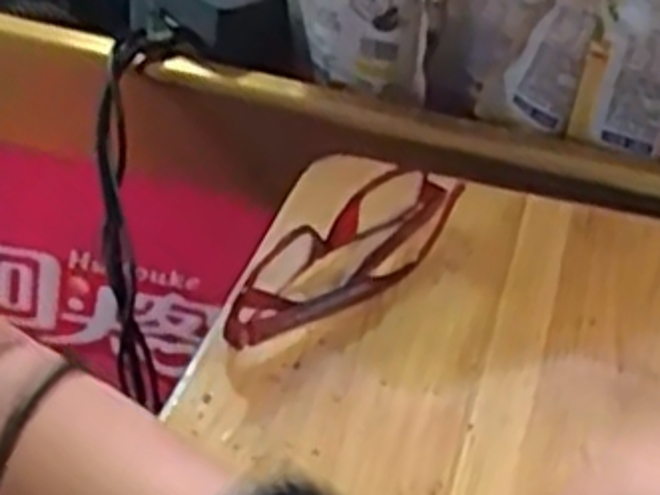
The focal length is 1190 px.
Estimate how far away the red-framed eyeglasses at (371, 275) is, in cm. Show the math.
Endpoints: (223, 337), (463, 183)
Real span ≈ 11.3 cm
Span in the image = √((463 - 223)² + (337 - 183)²) = 285 px
Distance from the camera = focal length · real span / span in the image = 1190 · 11.3 / 285 = 47.2 cm
